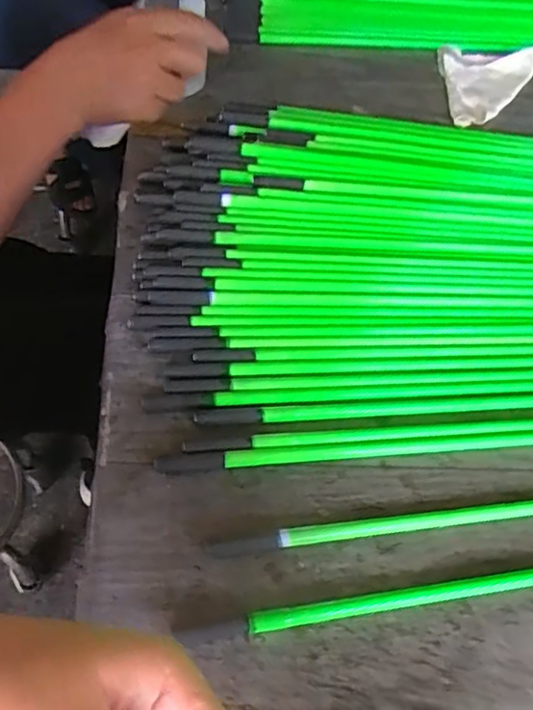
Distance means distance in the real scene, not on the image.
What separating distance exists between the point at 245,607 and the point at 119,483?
90mm

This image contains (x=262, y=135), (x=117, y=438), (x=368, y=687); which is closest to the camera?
(x=368, y=687)

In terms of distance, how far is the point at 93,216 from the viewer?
61.17 inches

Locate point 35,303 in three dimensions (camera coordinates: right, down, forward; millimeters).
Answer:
(-238, -52, 617)

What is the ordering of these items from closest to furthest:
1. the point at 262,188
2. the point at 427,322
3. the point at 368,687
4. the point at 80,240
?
1. the point at 368,687
2. the point at 427,322
3. the point at 262,188
4. the point at 80,240

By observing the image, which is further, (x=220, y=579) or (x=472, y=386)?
(x=472, y=386)

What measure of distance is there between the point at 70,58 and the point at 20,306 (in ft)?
0.800

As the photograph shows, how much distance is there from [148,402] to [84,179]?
126.1 cm

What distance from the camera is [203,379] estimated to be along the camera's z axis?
14.18 inches

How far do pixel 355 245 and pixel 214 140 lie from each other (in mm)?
142

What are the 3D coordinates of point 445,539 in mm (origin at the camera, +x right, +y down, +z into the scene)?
(93, 97, 331)

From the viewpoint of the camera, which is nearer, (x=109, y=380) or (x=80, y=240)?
(x=109, y=380)

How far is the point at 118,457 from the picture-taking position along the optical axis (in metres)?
0.327

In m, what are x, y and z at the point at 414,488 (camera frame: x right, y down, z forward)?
(0.080, 0.074, 0.347)

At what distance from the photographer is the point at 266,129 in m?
0.507

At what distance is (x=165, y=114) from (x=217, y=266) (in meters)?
0.183

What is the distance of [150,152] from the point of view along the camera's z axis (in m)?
0.499

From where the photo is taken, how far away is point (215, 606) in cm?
28.7

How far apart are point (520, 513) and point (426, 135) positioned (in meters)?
0.311

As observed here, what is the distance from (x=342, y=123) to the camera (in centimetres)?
51.2

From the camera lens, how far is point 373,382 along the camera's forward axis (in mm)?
379

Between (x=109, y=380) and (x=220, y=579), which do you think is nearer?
(x=220, y=579)

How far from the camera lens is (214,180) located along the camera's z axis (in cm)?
45.8
